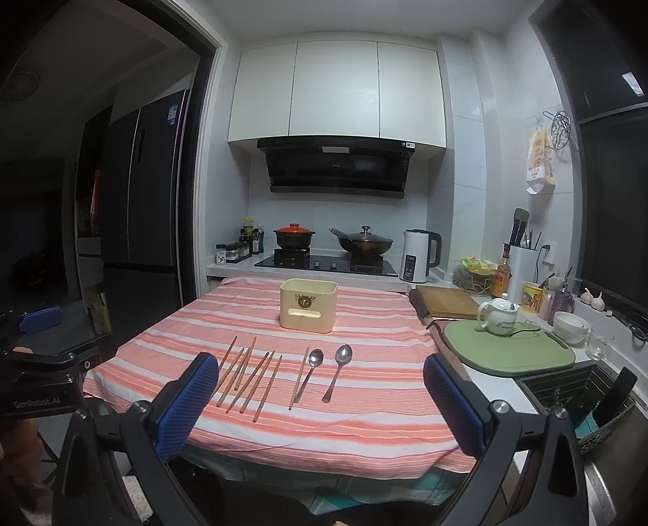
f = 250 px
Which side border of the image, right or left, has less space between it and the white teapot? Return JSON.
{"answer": "right"}
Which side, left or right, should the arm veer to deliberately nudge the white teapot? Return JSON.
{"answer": "right"}
